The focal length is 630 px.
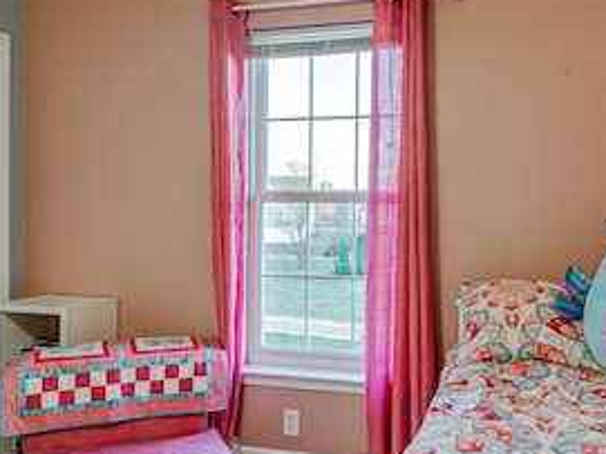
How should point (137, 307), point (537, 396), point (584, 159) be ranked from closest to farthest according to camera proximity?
1. point (537, 396)
2. point (584, 159)
3. point (137, 307)

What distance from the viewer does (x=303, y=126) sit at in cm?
292

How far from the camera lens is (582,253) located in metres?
2.47

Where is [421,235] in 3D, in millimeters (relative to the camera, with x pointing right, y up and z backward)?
(491, -35, -2564)

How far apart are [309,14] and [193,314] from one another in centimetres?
149

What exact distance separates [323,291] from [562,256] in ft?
3.48

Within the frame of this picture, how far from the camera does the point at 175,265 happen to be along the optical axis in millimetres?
3070

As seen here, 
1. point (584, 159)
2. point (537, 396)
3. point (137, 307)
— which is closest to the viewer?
point (537, 396)

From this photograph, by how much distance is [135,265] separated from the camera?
3.14 m

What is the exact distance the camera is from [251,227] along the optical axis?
300 cm

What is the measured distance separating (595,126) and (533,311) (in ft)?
2.79

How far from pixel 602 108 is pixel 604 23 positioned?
34 centimetres

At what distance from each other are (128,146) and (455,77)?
5.24ft

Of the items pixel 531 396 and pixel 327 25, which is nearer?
pixel 531 396

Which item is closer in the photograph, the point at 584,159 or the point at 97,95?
the point at 584,159

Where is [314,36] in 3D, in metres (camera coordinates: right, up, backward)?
(0.06, 0.87, -2.85)

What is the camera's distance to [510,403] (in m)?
1.69

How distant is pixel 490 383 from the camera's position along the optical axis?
1.86 metres

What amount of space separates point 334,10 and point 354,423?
1837 mm

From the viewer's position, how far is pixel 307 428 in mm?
2878

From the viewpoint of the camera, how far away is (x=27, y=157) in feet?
10.9

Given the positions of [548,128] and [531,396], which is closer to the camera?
[531,396]

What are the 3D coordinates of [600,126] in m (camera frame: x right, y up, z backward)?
(1.19, 0.40, -2.44)
